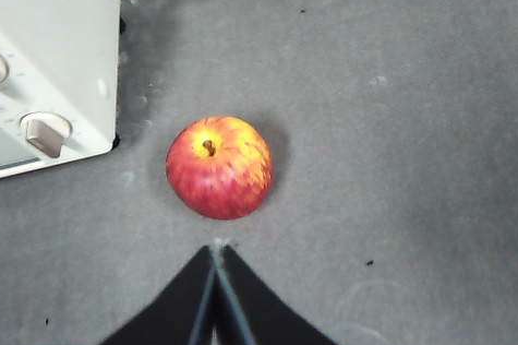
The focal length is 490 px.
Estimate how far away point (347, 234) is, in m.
0.354
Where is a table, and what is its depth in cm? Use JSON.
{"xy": [428, 120], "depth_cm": 37.8}
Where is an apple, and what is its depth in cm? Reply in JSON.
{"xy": [219, 167], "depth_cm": 33.5}
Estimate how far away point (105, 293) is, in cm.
38.5
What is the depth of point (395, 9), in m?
0.437
